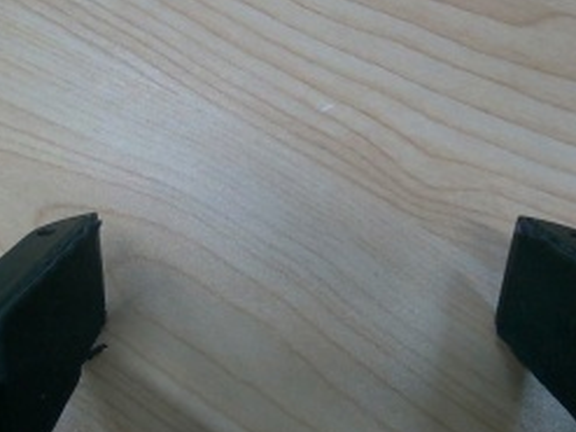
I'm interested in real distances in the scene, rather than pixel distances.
straight-line distance pixel (229, 356) to pixel (213, 180) - 41 mm
pixel (229, 356) distance to camera - 99 mm
pixel (213, 180) depth value - 118 mm
pixel (248, 12) depth estimate - 144 mm
distance camera to pixel (113, 302) - 103 mm
distance to pixel (488, 122) minus distance to pixel (301, 426) - 36 mm
Euclidean pixel (113, 302)–pixel (176, 328) - 15 mm
